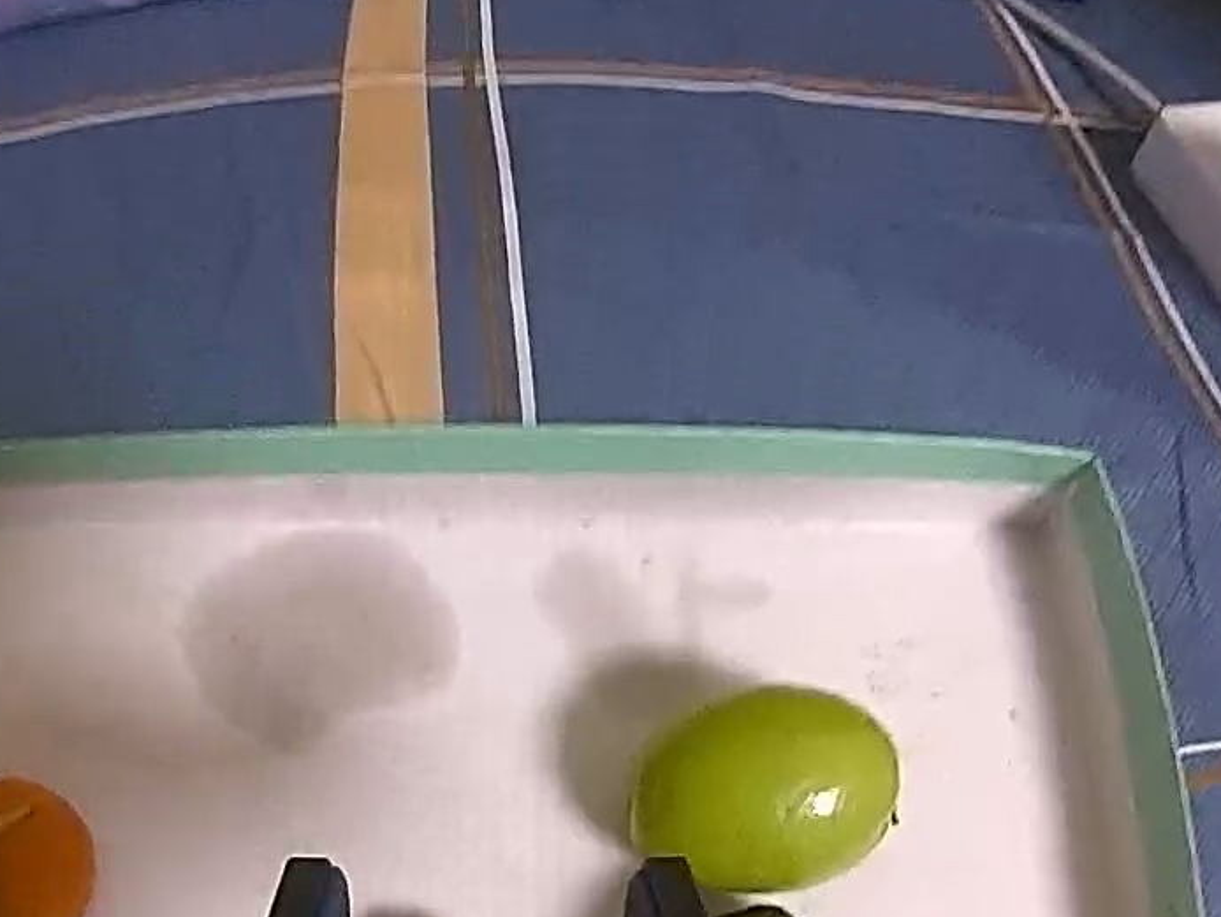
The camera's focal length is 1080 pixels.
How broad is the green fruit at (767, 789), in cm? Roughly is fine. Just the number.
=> 5
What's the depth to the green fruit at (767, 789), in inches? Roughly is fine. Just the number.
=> 7
